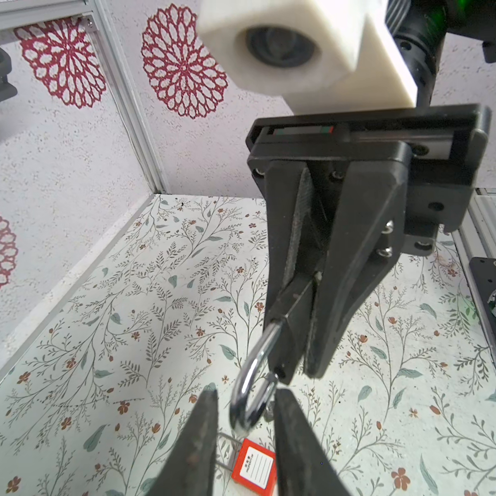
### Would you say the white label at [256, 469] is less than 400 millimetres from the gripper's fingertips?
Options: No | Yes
Yes

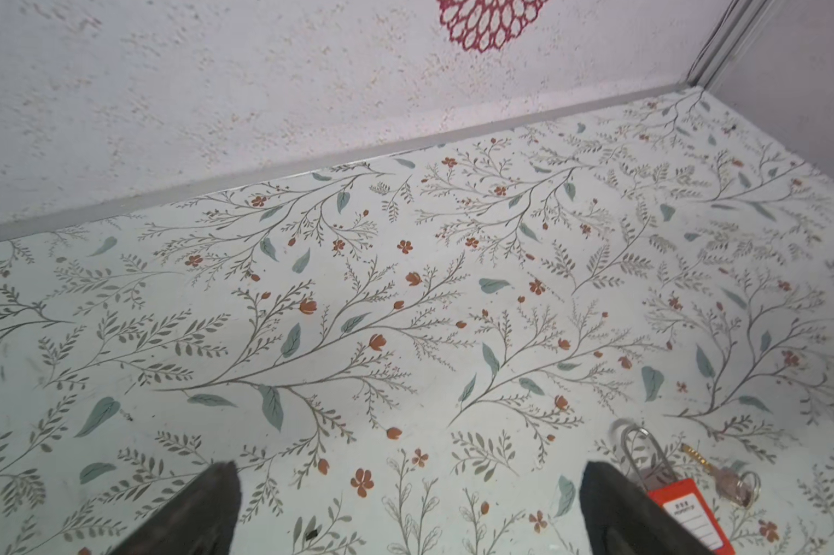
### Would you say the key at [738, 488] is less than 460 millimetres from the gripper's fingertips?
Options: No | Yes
Yes

